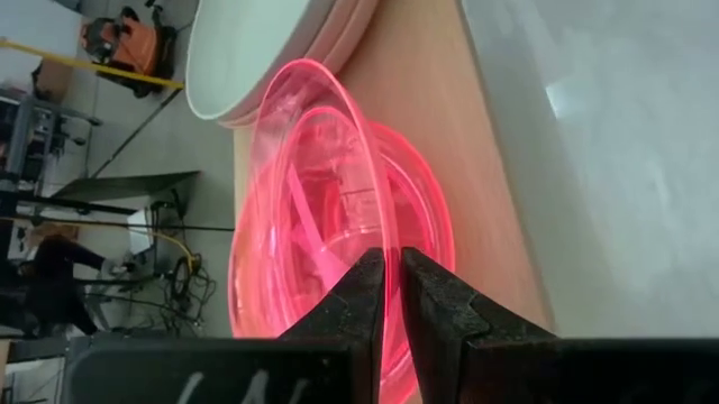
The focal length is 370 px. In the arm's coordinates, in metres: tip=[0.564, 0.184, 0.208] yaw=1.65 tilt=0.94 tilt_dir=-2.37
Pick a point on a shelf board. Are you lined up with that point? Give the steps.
Shelf board: pixel (449, 135)
Where the gripper would land, going straight down: (564, 300)
Error right in the image ≈ -0.001 m
Error up in the image ≈ 0.065 m
Image right, in the arm's axes = (cos(yaw), sin(yaw)) = (cos(1.65), sin(1.65)) = (-0.079, 0.997)
Image up, in the arm's axes = (-sin(yaw), cos(yaw)) = (-0.997, -0.079)
Move = error right × image right + error up × image up = -0.001 × (-0.079, 0.997) + 0.065 × (-0.997, -0.079) = (-0.065, -0.006) m
New position = tip + move = (0.564, 0.184) + (-0.065, -0.006) = (0.499, 0.178) m
Distance to move = √((-0.065)² + (-0.006)²) = 0.065 m
Lined up (within 0.02 m)? 0.065 ≥ 0.02, so no
